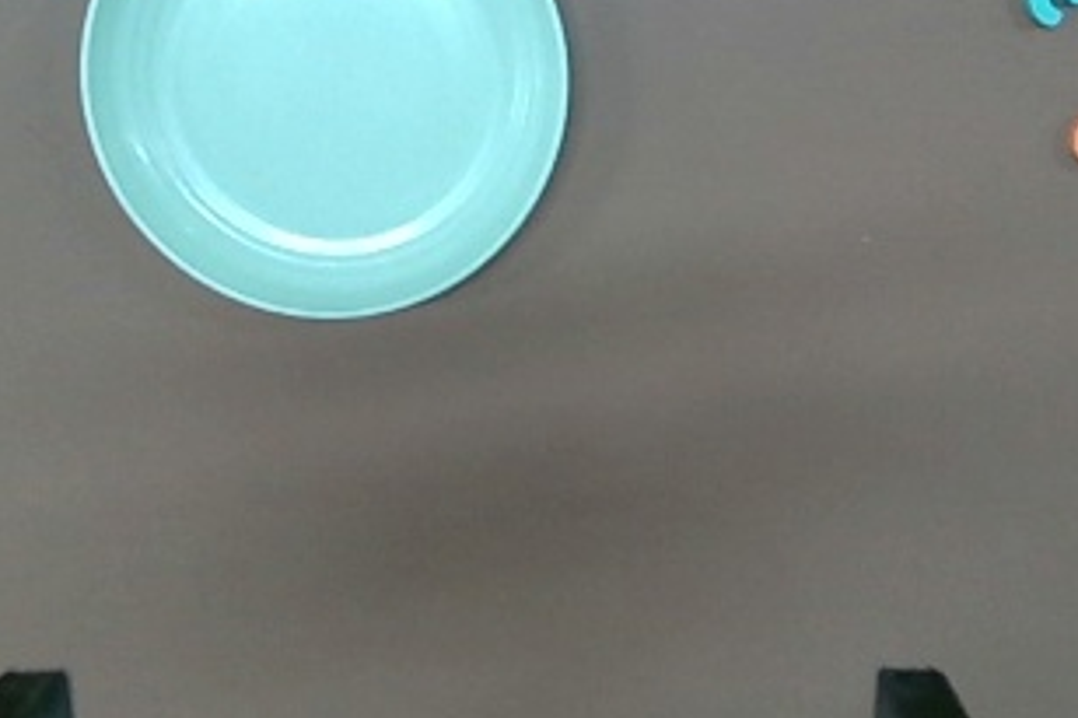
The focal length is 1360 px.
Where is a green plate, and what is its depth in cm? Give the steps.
Location: (323, 57)
Opposite edges: (82, 75), (565, 75)
Span in the image = 565 − 82 = 483 px
Physical span ≈ 19.6 cm
Distance from the camera = focal length × physical span ÷ span in the image = 1360 × 19.6 ÷ 483 = 55.2 cm
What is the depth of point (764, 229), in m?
0.589
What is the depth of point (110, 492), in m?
0.600
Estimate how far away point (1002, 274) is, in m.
0.594
